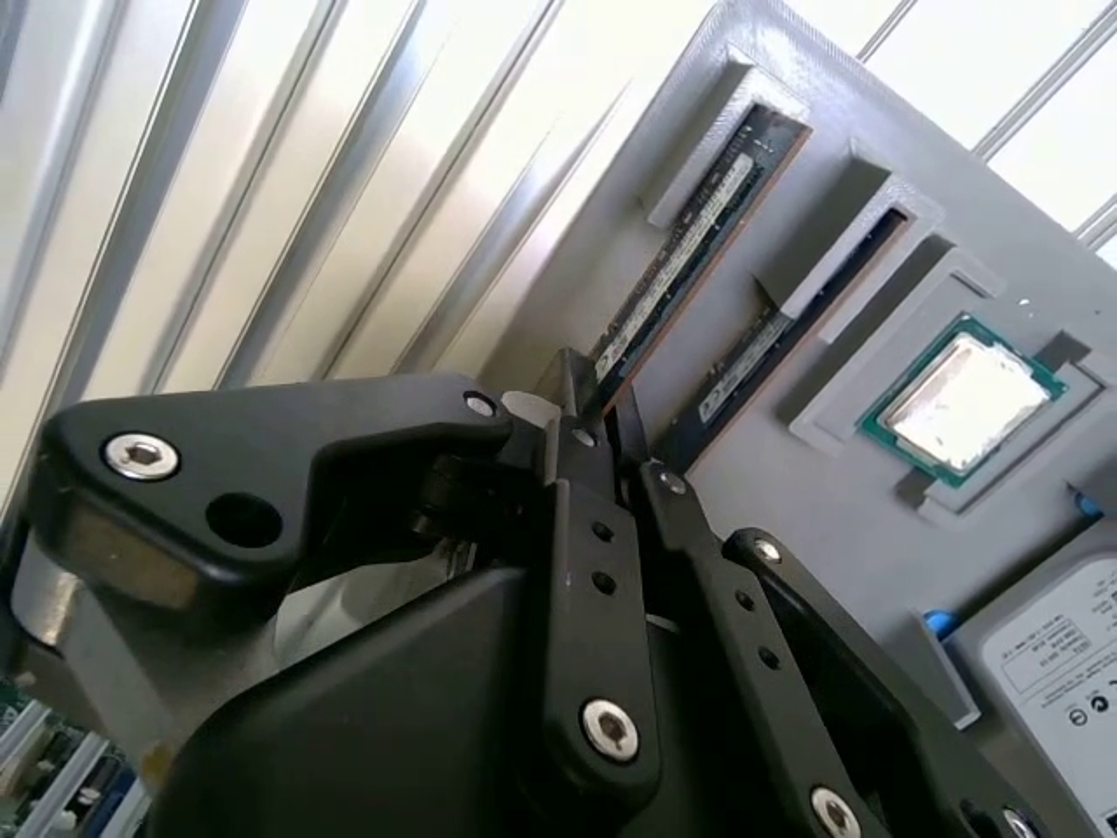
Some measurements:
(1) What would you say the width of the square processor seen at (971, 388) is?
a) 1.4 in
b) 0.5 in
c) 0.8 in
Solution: a)
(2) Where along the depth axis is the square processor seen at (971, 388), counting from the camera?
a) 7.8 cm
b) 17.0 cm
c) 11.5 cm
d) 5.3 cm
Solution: b)
